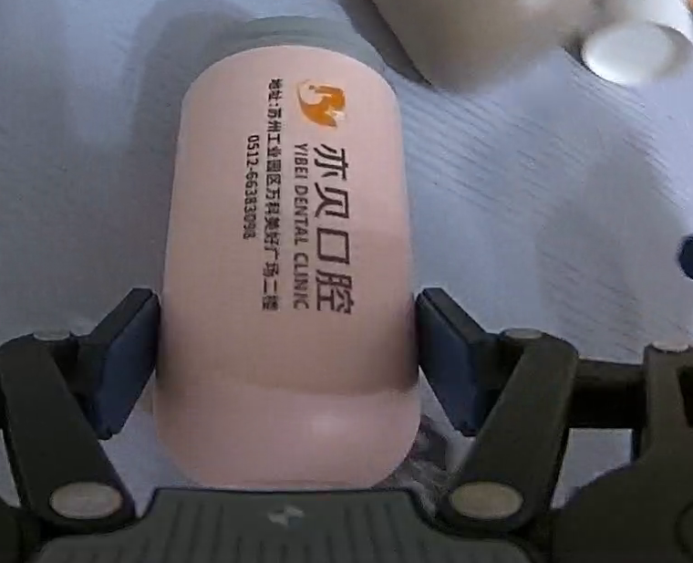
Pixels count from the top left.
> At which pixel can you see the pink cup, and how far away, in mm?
(287, 256), 135 mm
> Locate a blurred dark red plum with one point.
No blurred dark red plum visible
